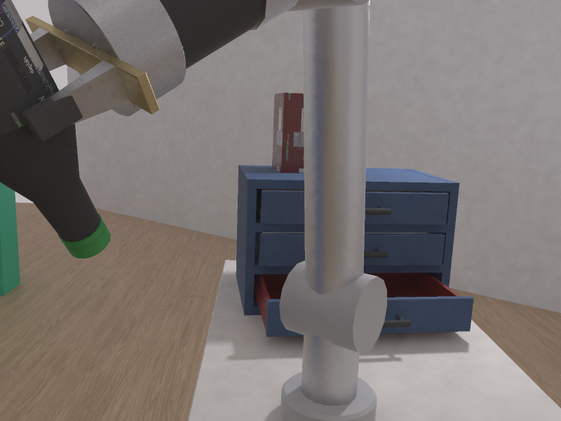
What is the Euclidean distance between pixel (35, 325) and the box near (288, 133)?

81.7 inches

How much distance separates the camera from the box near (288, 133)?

41.3 inches

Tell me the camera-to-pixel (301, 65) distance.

149.9 inches

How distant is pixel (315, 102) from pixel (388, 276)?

26.1 inches

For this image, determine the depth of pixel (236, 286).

45.4 inches

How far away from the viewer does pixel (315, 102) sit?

22.0 inches

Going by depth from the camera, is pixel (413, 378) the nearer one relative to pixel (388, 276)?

Yep

